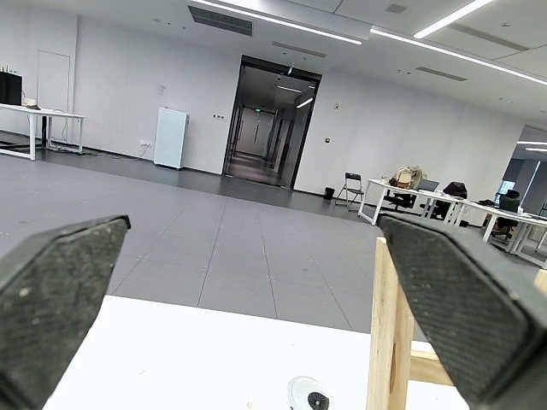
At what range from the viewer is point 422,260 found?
0.07m

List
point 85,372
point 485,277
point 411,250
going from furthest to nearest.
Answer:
1. point 85,372
2. point 411,250
3. point 485,277

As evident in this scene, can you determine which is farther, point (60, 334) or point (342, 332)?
point (342, 332)

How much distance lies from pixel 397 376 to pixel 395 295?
0.07 meters

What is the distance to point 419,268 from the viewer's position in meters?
0.07

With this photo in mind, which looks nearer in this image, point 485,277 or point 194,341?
point 485,277

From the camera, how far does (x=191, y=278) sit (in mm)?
1892

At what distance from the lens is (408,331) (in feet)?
0.74

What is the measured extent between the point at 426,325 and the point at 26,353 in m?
0.09

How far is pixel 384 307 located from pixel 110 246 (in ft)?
0.75

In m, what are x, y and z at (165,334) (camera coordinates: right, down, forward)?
(-0.147, 0.176, 0.373)

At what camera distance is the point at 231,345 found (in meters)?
0.38

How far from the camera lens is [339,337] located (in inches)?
17.51

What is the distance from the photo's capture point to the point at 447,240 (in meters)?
0.06

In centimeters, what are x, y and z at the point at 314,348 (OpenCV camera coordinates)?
(7.3, 21.5, 41.0)

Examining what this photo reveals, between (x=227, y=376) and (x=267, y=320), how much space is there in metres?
0.13

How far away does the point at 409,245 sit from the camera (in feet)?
0.25

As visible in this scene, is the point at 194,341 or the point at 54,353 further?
the point at 194,341

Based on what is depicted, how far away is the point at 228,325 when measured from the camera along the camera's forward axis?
0.42 meters

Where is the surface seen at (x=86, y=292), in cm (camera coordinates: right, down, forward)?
(-4.9, 2.2, 7.1)

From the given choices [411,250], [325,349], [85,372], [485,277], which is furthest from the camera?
[325,349]

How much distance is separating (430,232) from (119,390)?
356 mm
